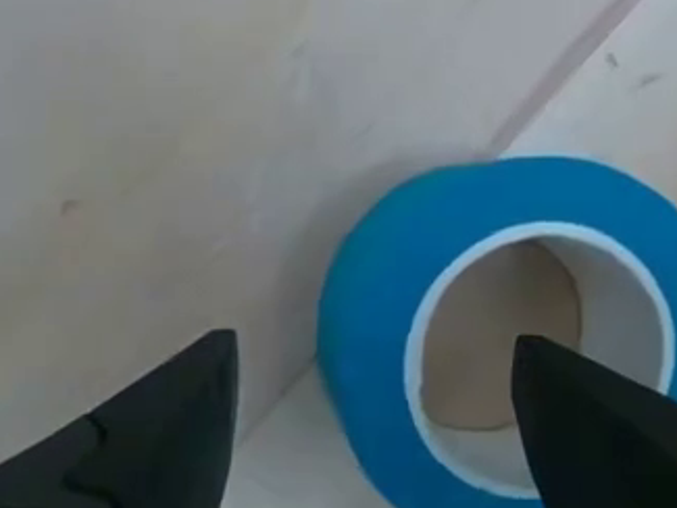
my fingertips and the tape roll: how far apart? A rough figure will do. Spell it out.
One inch
